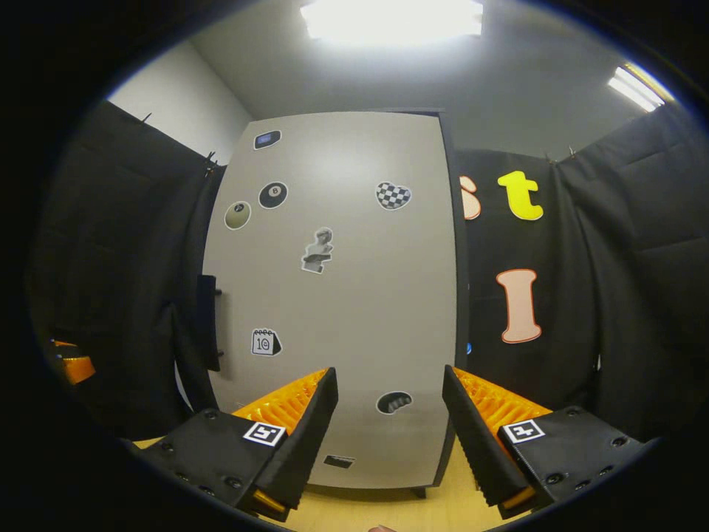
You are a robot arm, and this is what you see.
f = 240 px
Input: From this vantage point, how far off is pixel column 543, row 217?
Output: About 0.724 m from the camera.
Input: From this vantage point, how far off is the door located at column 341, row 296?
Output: About 0.288 m from the camera.
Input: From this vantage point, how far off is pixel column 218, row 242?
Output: About 0.327 m from the camera.
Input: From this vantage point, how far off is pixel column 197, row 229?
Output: About 0.447 m from the camera.
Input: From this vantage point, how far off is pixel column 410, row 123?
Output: About 0.330 m from the camera.
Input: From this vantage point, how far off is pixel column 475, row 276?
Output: About 0.795 m from the camera.
